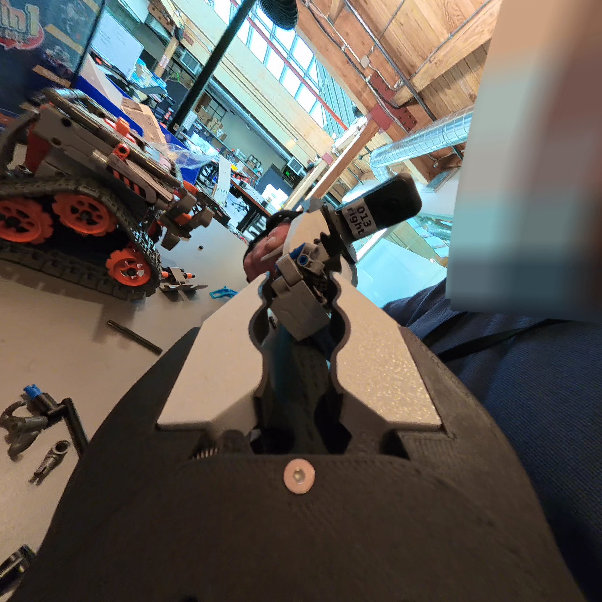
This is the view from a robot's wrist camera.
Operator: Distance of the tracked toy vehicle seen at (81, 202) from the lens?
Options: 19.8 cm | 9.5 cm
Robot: 19.8 cm
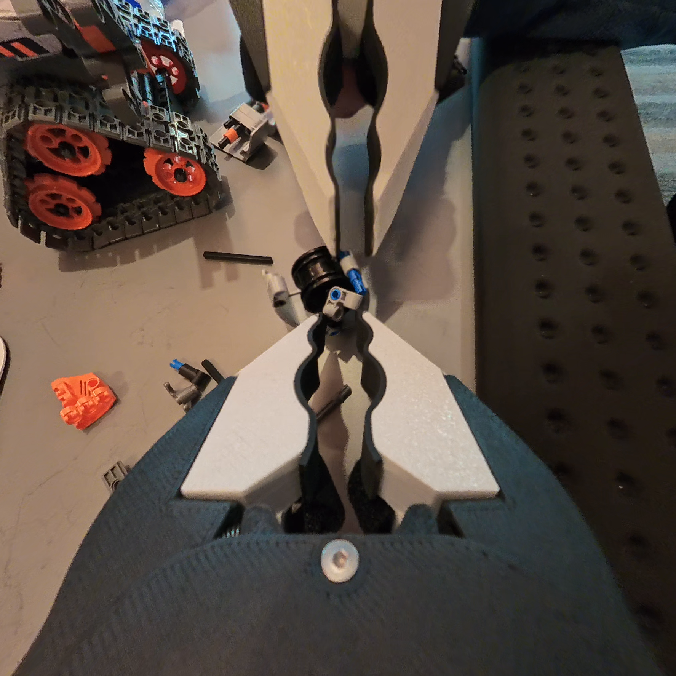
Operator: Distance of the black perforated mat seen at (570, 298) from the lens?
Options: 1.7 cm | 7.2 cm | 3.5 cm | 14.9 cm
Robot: 14.9 cm
